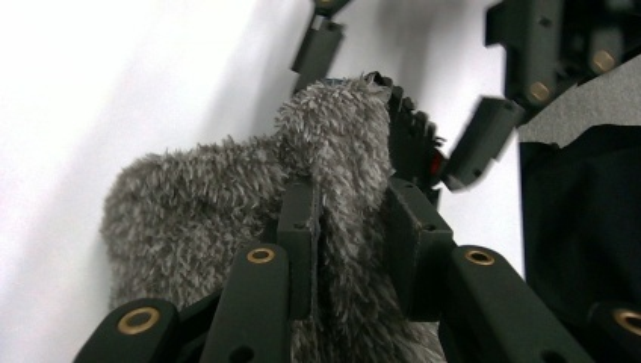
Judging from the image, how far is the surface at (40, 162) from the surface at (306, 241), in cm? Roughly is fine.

Around 14 cm.

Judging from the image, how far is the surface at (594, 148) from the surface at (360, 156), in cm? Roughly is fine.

Around 35 cm.

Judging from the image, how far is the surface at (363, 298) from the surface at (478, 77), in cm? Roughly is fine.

Around 20 cm.

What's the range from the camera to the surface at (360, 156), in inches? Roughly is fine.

Roughly 4 in from the viewpoint.

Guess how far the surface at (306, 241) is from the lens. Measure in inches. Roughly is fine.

Looks like 3 in.

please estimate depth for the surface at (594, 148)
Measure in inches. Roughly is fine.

Roughly 13 in from the viewpoint.

